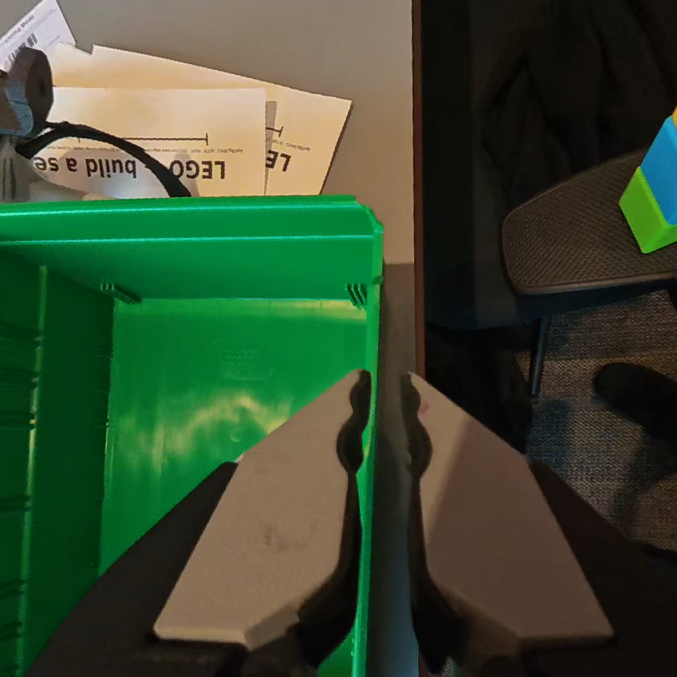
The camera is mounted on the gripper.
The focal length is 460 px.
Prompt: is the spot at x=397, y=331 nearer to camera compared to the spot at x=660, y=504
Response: yep

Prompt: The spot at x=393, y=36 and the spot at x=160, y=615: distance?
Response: 13.7 in

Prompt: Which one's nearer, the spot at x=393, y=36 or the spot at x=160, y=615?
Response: the spot at x=160, y=615

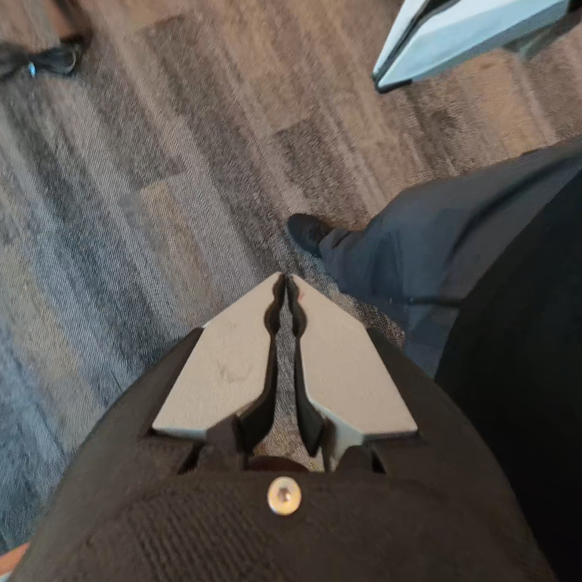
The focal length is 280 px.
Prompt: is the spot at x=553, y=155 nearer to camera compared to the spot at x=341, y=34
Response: yep

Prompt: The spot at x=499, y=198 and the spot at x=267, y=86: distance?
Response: 39.1 in

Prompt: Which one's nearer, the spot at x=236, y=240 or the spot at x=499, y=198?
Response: the spot at x=499, y=198

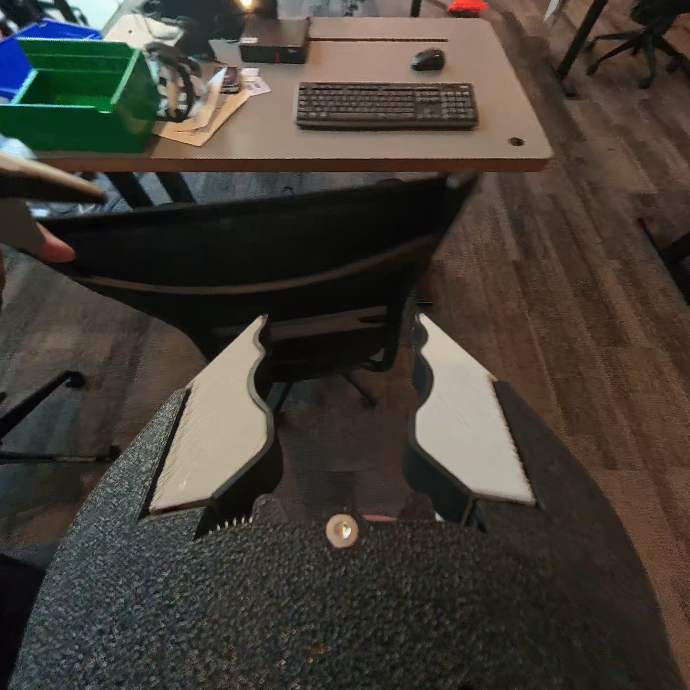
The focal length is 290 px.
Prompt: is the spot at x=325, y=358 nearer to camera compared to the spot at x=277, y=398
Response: yep

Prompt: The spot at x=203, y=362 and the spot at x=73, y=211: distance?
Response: 45.3 in

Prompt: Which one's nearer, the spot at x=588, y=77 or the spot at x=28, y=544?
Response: the spot at x=28, y=544

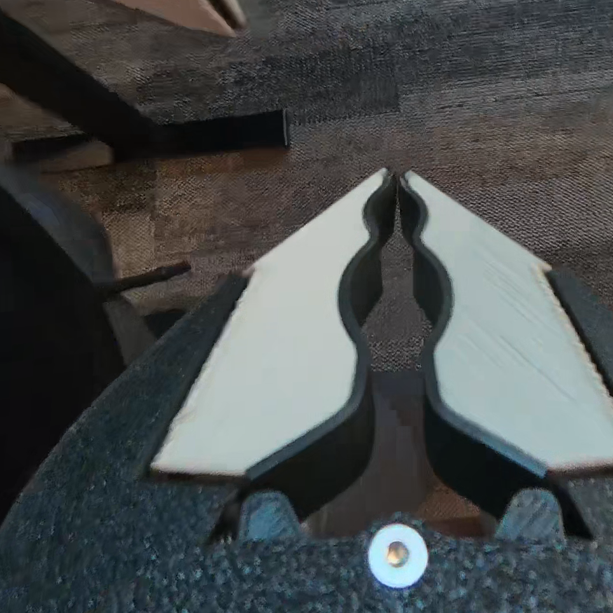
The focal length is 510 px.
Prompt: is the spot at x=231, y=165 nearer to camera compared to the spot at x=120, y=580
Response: nope

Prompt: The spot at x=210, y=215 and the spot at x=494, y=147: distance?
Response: 22.5 in

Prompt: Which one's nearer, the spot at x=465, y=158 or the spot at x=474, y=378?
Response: the spot at x=474, y=378

